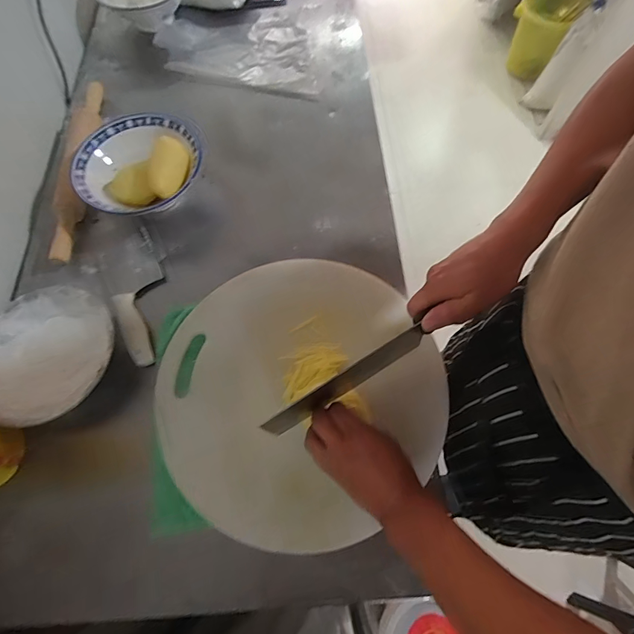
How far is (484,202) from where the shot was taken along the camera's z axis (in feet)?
5.70

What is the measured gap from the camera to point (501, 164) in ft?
5.76

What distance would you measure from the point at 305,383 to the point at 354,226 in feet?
0.91

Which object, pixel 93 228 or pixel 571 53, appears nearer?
pixel 93 228

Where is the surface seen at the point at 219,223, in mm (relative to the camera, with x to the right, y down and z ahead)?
(-165, -158, 617)

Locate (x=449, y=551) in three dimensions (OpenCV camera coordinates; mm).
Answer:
(117, 207, 322)

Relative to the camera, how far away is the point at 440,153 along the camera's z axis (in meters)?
1.80

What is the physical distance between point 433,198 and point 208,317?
1.54 metres

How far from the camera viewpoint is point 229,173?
2.079ft

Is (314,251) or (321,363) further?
(314,251)

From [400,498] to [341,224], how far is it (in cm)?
41.0

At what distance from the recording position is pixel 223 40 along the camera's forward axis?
782 millimetres

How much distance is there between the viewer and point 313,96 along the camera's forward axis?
0.71m

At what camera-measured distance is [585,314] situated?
0.895ft

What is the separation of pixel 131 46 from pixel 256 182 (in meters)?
0.45

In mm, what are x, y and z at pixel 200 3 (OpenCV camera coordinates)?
(-259, -695, 811)

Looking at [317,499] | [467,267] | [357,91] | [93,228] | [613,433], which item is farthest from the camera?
[357,91]

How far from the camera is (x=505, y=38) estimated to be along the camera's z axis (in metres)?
1.98

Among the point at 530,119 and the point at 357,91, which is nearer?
the point at 357,91

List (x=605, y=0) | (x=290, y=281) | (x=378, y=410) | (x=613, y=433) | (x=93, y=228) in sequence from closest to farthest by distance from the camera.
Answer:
(x=613, y=433)
(x=378, y=410)
(x=290, y=281)
(x=93, y=228)
(x=605, y=0)

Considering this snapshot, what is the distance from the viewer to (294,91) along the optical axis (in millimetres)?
710

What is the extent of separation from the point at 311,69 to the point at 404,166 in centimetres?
115.2

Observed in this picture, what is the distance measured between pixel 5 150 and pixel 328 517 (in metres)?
1.18
